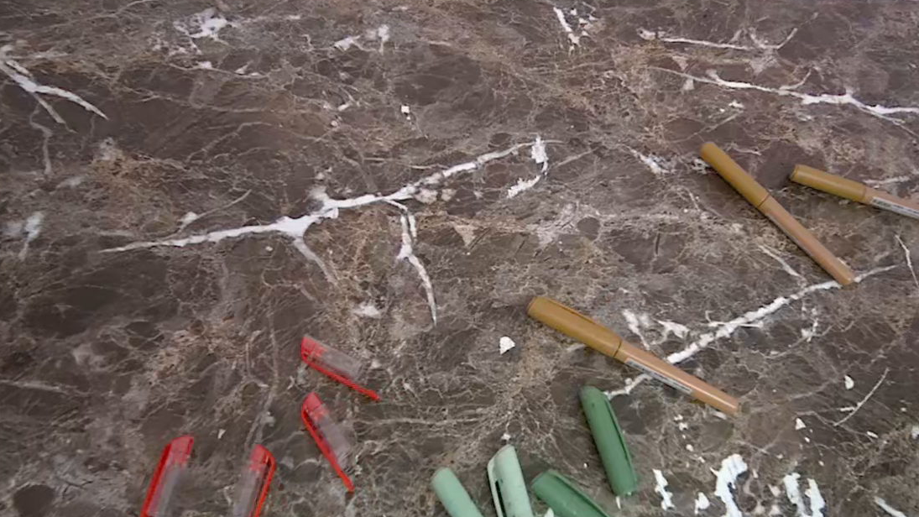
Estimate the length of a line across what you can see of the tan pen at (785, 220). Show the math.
Real span ~ 13.9 cm
Edge pixels: (703, 146), (852, 282)
Apparent span = sqrt((852 - 703)**2 + (282 - 146)**2) = 202 px
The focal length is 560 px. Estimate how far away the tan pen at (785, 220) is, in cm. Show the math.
Depth = focal length * real span / apparent span = 560 * 13.9 / 202 = 38.5 cm
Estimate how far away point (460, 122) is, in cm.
39.8
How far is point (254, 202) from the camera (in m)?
0.341
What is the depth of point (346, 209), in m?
0.352
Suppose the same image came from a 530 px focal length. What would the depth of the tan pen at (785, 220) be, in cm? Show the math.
Depth = focal length * real span / apparent span = 530 * 13.9 / 202 = 36.5 cm
